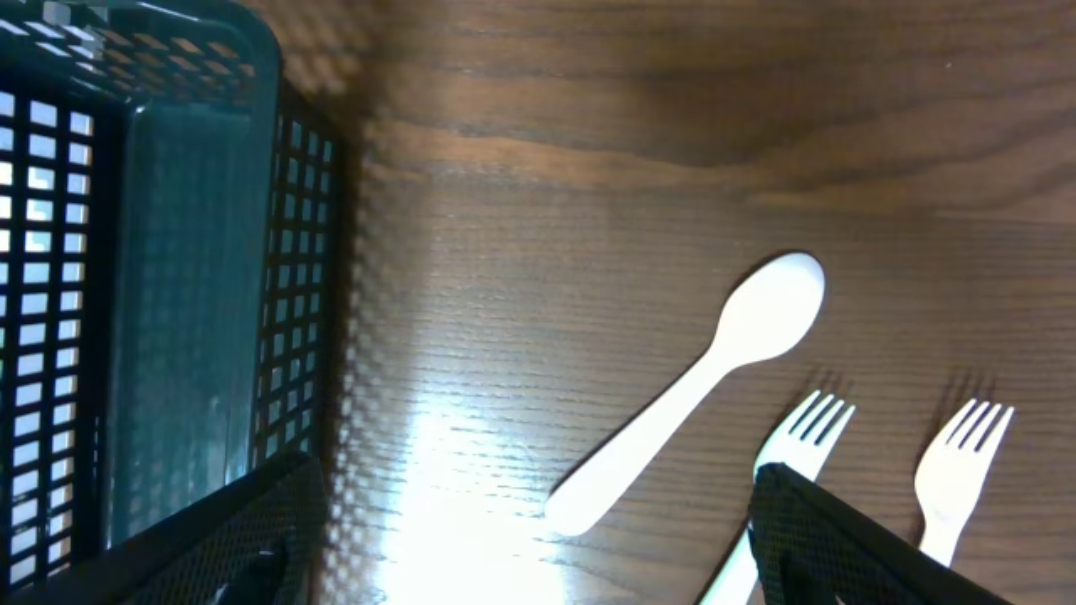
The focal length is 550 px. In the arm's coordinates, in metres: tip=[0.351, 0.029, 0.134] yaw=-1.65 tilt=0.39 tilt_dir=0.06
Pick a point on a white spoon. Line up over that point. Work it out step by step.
White spoon: pixel (775, 303)
Where the gripper would land: (553, 365)
Offset right in the image ≈ 0.093 m
Offset up in the image ≈ 0.028 m
Image right, in the arm's axes = (cos(yaw), sin(yaw)) = (cos(-1.65), sin(-1.65)) = (-0.079, -0.997)
Image up, in the arm's axes = (-sin(yaw), cos(yaw)) = (0.997, -0.079)
Move = offset right · image right + offset up · image up = 0.093 · (-0.079, -0.997) + 0.028 · (0.997, -0.079) = (0.021, -0.095) m
Target = tip + move = (0.351, 0.029) + (0.021, -0.095) = (0.372, -0.066) m
Length of the move = √(0.021² + (-0.095)²) = 0.097 m
Lined up before the move (within 0.02 m)? 0.097 ≥ 0.02, so no
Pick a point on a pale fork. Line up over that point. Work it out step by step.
Pale fork: pixel (954, 464)
Where the gripper would land: (553, 365)
Offset right in the image ≈ 0.170 m
Offset up in the image ≈ -0.040 m
Image right, in the arm's axes = (cos(yaw), sin(yaw)) = (cos(-1.65), sin(-1.65)) = (-0.079, -0.997)
Image up, in the arm's axes = (-sin(yaw), cos(yaw)) = (0.997, -0.079)
Move = offset right · image right + offset up · image up = 0.170 · (-0.079, -0.997) + (-0.040) · (0.997, -0.079) = (-0.053, -0.166) m
Target = tip + move = (0.351, 0.029) + (-0.053, -0.166) = (0.298, -0.137) m
Length of the move = √((-0.053)² + (-0.166)²) = 0.174 m
Lined up before the move (within 0.02 m)? 0.174 ≥ 0.02, so no
